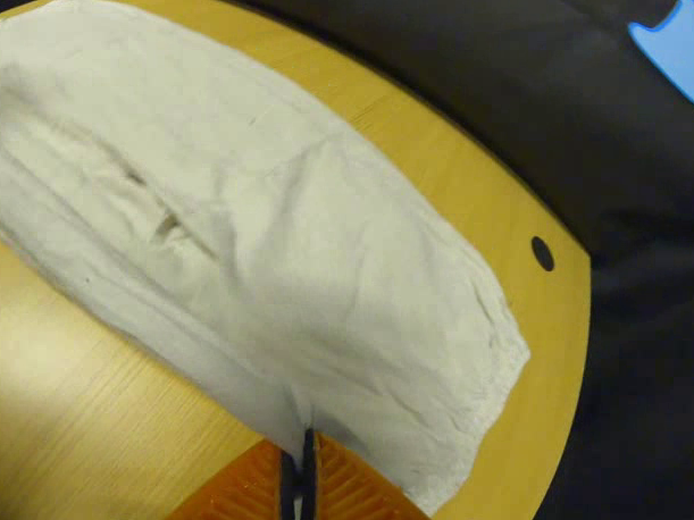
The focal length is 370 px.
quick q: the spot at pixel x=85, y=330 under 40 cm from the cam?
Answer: yes
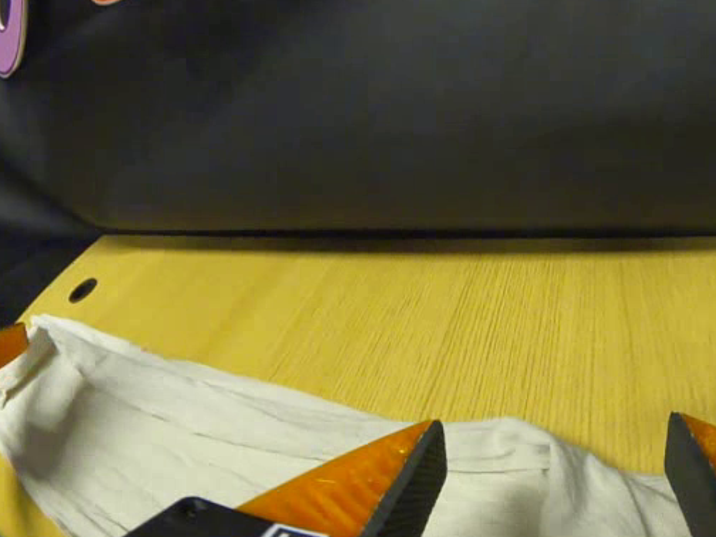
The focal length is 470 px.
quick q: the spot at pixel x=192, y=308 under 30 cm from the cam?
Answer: no
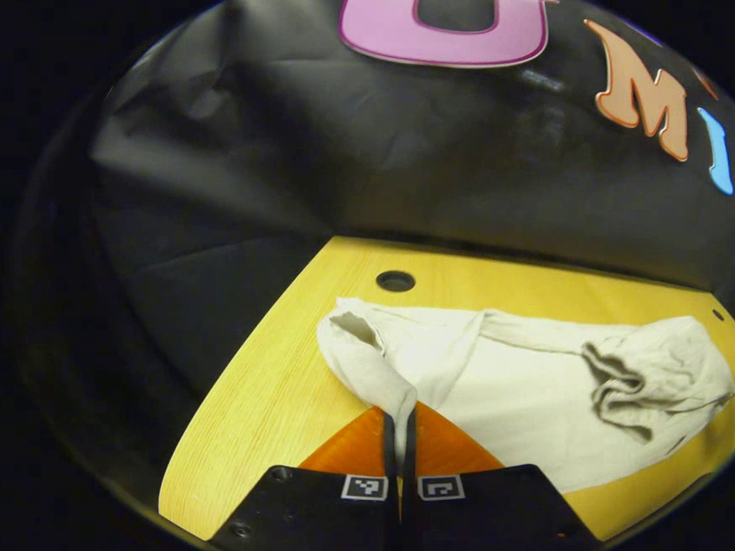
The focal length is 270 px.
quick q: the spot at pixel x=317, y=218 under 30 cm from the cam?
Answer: no
